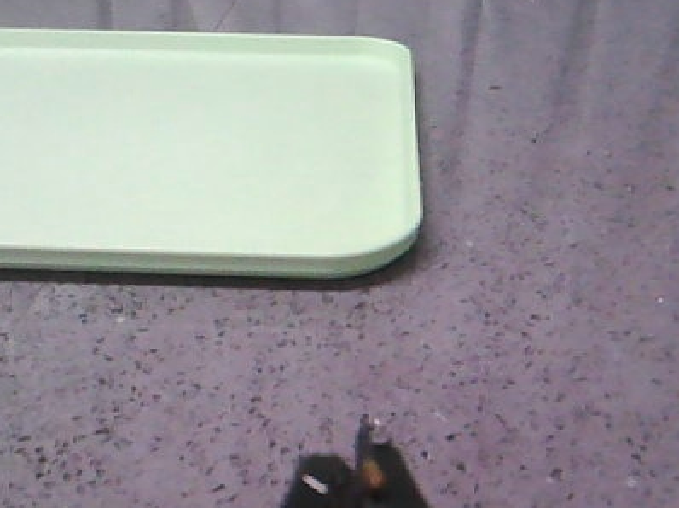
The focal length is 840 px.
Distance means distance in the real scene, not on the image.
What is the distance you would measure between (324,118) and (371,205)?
0.099 m

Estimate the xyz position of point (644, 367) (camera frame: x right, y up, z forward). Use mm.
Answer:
(89, -33, 246)

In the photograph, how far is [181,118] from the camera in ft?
1.373

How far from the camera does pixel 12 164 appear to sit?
36.6cm

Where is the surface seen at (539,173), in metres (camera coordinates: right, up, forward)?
(0.087, 0.035, 0.368)

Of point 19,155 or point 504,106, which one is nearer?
point 19,155

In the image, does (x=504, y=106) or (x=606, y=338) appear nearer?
(x=606, y=338)

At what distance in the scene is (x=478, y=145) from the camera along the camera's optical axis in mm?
396

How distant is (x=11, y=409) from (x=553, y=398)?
0.490 feet

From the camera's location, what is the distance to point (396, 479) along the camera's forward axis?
0.102 metres

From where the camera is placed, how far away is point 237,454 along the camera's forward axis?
0.213m

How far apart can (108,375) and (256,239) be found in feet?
0.289

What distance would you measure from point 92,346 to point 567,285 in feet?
0.512

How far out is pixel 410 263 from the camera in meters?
0.299

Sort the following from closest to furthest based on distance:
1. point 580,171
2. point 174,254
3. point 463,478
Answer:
point 463,478 < point 174,254 < point 580,171

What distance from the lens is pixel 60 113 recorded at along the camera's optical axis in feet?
1.377

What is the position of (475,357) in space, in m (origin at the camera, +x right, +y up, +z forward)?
(0.041, -0.031, 0.250)

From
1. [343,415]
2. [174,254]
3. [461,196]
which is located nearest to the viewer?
[343,415]

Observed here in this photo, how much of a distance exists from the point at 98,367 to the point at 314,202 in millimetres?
123

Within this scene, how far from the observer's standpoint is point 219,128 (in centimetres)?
40.8

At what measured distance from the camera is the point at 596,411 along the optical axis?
0.749 ft

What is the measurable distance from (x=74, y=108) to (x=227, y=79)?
88 mm

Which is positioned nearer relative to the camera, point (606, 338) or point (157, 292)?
point (606, 338)
